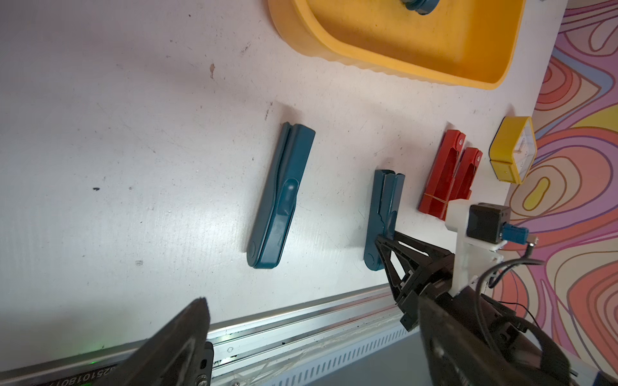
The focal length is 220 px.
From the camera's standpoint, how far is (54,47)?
13.5 centimetres

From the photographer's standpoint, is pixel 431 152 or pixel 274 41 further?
pixel 431 152

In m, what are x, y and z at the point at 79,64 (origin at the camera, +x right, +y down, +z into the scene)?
(-0.152, -0.077, 0.142)

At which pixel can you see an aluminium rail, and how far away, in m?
[301,317], 0.298 m

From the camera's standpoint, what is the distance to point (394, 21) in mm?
264

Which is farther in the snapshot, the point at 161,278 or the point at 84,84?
the point at 161,278

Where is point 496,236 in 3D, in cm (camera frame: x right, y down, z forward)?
(17.3, 4.2, 20.0)

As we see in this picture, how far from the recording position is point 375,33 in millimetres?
253

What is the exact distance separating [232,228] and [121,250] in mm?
88

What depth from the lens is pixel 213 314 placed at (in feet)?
0.754

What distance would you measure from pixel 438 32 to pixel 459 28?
0.055m

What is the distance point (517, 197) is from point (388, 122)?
23.72 inches

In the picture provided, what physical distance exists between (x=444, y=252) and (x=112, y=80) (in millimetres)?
357

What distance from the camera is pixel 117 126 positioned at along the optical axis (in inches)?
6.23

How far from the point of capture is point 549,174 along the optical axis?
0.576m

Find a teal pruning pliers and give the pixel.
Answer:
[385, 204]

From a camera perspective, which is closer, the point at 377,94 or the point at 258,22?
the point at 258,22

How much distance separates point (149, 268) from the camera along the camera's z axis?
7.45 inches

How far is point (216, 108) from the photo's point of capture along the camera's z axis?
188 mm
